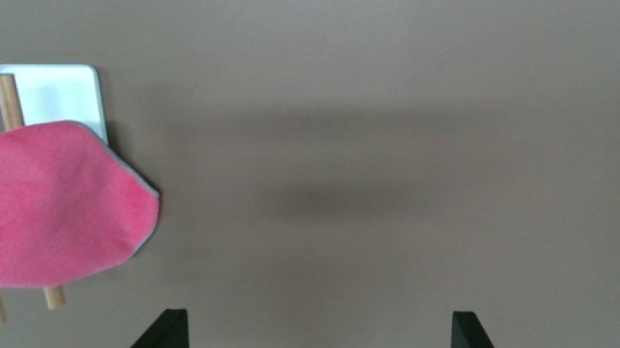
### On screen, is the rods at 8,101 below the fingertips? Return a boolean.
False

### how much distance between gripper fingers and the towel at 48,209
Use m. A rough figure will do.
0.38 meters

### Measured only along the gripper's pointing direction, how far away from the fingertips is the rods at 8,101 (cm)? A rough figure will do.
24 centimeters

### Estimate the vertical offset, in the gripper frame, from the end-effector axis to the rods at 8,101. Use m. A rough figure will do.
Up 0.09 meters

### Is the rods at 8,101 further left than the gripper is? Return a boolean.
True

